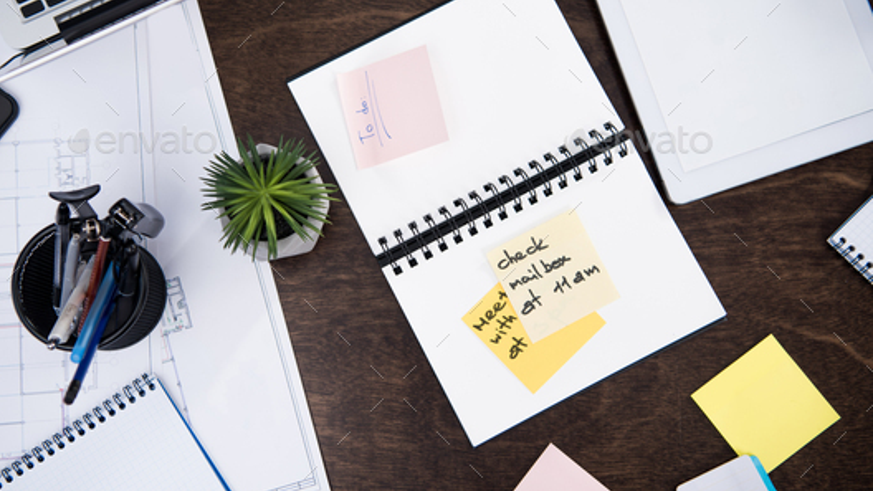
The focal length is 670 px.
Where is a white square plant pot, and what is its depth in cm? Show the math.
Position in the image: (291, 240)
Opposite edges: (275, 147), (285, 258)
Size in the image = √((285 - 275)² + (258 - 147)²) = 111 px
Real size ≈ 7.7 cm
Depth = focal length · real size / size in the image = 670 · 7.7 / 111 = 46.5 cm
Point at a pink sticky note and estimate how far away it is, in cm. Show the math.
Position in the image: (392, 108)
Opposite edges: (362, 167), (422, 47)
Size in the image = √((422 - 362)² + (167 - 47)²) = 134 px
Real size ≈ 10.1 cm
Depth = focal length · real size / size in the image = 670 · 10.1 / 134 = 50.5 cm
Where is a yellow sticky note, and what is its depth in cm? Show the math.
Position in the image: (766, 405)
Opposite edges: (711, 379), (824, 430)
Size in the image = √((824 - 711)² + (430 - 379)²) = 124 px
Real size ≈ 9.2 cm
Depth = focal length · real size / size in the image = 670 · 9.2 / 124 = 49.7 cm
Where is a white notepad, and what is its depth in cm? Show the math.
Position in the image: (488, 144)
Opposite edges: (429, 12), (594, 382)
Size in the image = √((594 - 429)² + (382 - 12)²) = 405 px
Real size ≈ 30.4 cm
Depth = focal length · real size / size in the image = 670 · 30.4 / 405 = 50.3 cm
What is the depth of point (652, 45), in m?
0.492
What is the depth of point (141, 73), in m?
0.504
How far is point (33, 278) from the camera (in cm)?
44.5
